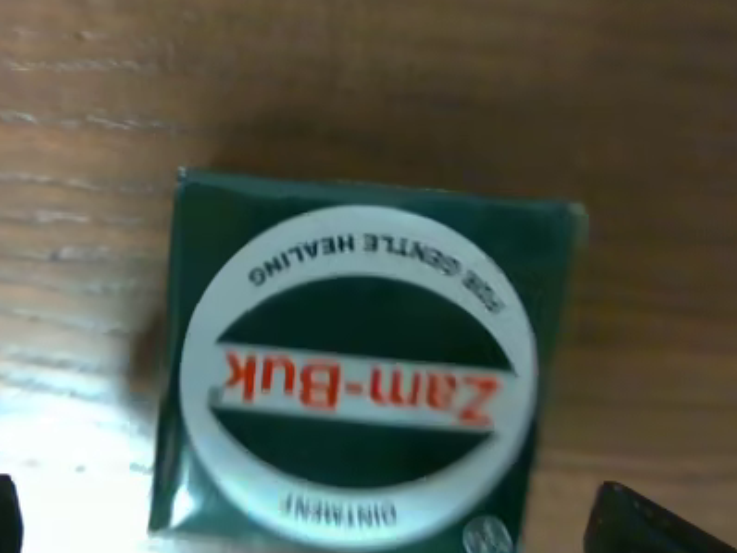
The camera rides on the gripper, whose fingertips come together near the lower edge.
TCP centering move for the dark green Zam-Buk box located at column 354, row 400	0.8 centimetres right, 1.9 centimetres up
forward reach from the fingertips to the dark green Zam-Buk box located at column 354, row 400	0.7 centimetres
